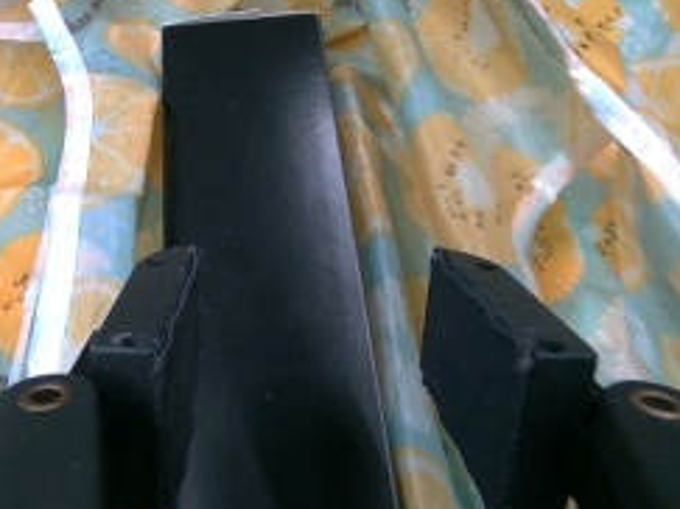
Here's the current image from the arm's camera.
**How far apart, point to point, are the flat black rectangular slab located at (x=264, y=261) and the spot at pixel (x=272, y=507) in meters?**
Around 0.057 m.

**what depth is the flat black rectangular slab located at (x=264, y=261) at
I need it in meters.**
0.151 m or so.

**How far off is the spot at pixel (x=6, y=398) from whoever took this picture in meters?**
Maybe 0.061 m.

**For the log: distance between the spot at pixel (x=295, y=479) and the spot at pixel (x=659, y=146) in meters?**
That's roughly 0.111 m.

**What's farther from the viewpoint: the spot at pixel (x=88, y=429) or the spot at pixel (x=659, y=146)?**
The spot at pixel (x=659, y=146) is the more distant one.

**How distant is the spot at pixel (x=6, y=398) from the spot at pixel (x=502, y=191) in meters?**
The distance is about 0.168 m.

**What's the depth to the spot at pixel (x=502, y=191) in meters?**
Maybe 0.201 m.

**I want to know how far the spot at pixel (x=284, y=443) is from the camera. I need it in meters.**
It's about 0.135 m away.

